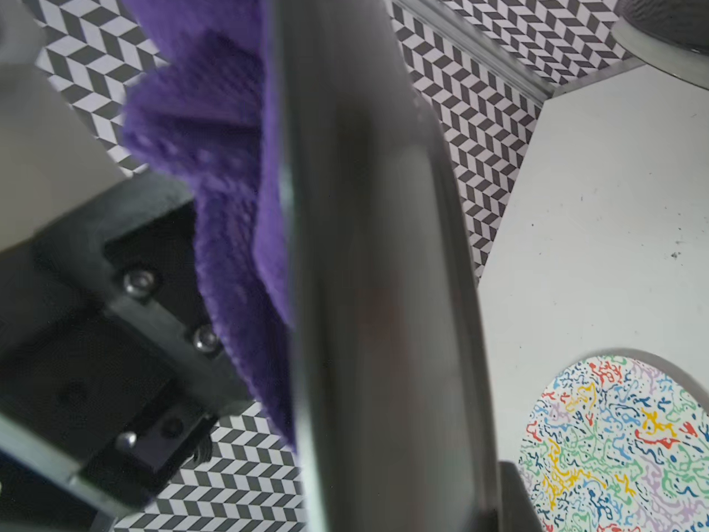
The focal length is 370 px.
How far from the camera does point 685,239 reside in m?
0.32

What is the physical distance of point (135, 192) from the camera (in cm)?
10.3

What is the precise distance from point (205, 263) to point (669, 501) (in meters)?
0.40

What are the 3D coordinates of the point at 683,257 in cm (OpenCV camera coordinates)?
(32.3, -0.8, 31.2)

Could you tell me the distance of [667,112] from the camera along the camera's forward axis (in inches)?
14.62

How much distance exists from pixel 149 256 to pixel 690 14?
0.30 metres

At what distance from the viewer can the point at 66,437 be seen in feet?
0.36

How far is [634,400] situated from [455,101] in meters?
0.54

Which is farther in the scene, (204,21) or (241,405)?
(241,405)

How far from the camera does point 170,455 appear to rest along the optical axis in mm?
126

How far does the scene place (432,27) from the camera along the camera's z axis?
624 mm

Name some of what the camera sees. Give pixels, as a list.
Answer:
- cloth (220,116)

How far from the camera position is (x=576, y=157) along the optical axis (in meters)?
0.50

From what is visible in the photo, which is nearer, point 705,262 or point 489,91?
point 705,262

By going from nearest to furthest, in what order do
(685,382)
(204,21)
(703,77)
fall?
1. (204,21)
2. (703,77)
3. (685,382)

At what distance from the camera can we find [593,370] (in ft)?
1.21

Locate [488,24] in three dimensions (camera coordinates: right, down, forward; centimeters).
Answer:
(22.1, -37.0, 57.5)

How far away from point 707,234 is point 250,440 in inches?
27.41
